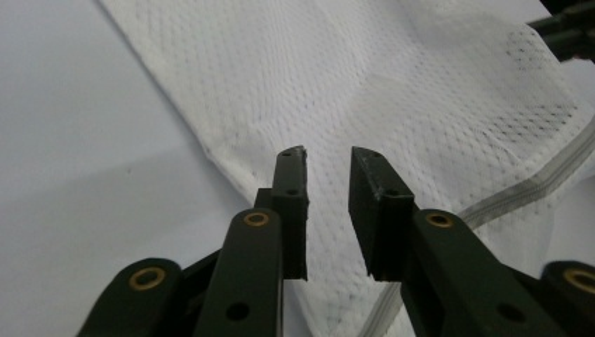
Which is nearer to the camera, would you say: point x=312, y=260 or point x=312, y=94? Reply in plain English. Point x=312, y=260 is the nearer one.
I'd like the distance from the camera to point x=84, y=76. I need it in m. Reply in plain English. Around 0.14 meters.
How far does the camera sit from point x=136, y=139 in m? Reply in plain English. Maybe 0.14 meters.
Distance of point x=138, y=225 from the lens in m? Reply in plain English. The camera is 0.13 meters from point x=138, y=225.
What's the depth to point x=59, y=18 in m? Reply in plain English. It's roughly 0.15 meters from the lens.
Tell me how far into the scene point x=75, y=66 sits, measured from the camera. I need it in m. Reply in plain English. Approximately 0.14 meters.
